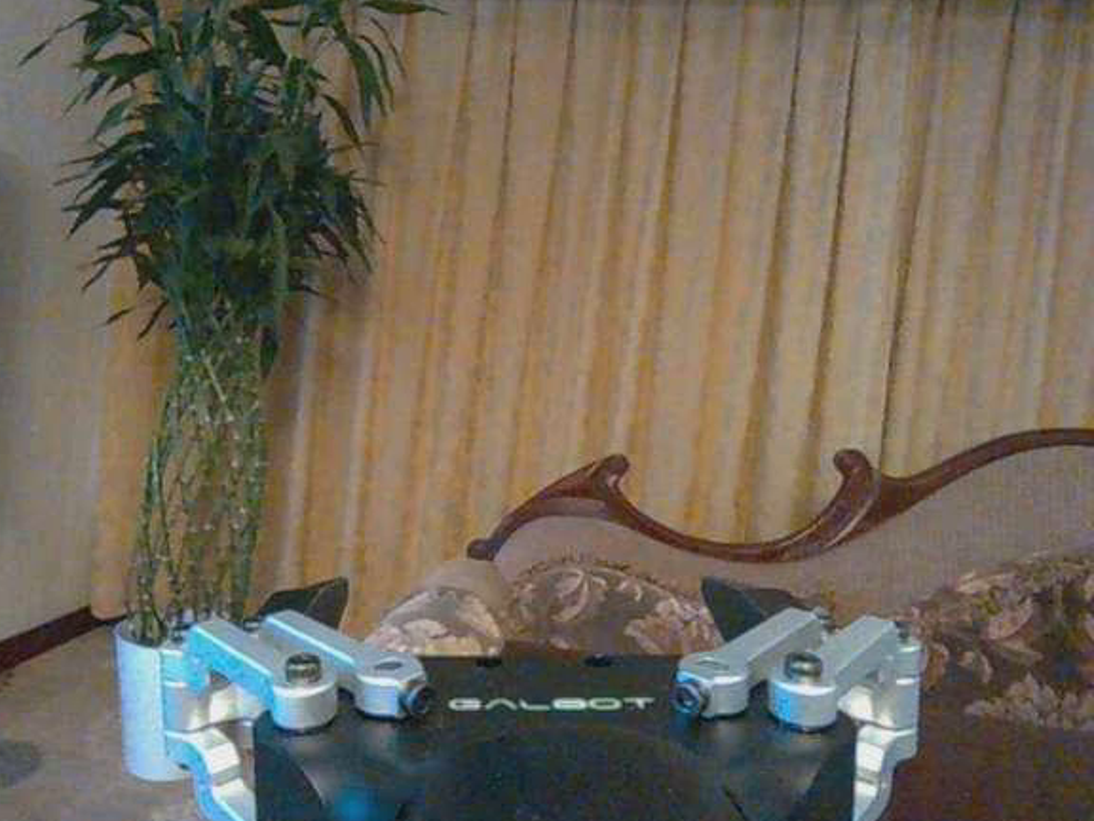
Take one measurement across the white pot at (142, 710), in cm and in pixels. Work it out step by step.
Real span ≈ 39.2 cm
Opposite edges: (123, 623), (158, 780)
Span in pixels = √((158 − 123)² + (780 − 623)²) = 161 px
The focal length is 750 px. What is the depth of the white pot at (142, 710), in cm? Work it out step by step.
Distance from the camera = focal length × real span / span in pixels = 750 × 39.2 / 161 = 182.6 cm
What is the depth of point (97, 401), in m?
2.62
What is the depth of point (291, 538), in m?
2.54
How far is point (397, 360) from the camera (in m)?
2.49
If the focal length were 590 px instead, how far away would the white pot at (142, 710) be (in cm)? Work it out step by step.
Distance from the camera = focal length × real span / span in pixels = 590 × 39.2 / 161 = 143.7 cm
